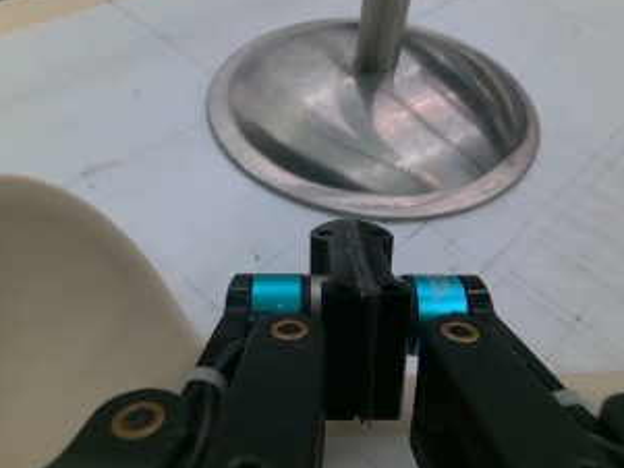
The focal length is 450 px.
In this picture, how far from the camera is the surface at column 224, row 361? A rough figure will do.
From the lens, the surface at column 224, row 361 is about 7 cm away.

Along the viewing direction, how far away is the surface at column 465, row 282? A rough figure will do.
The surface at column 465, row 282 sits 8 cm from the camera.

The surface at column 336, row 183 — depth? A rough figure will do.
The depth of the surface at column 336, row 183 is 17 cm.

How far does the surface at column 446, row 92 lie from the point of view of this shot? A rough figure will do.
The surface at column 446, row 92 is at a depth of 21 cm.

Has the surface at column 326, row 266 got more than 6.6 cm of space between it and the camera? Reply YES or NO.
YES

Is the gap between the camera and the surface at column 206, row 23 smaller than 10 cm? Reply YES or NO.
NO

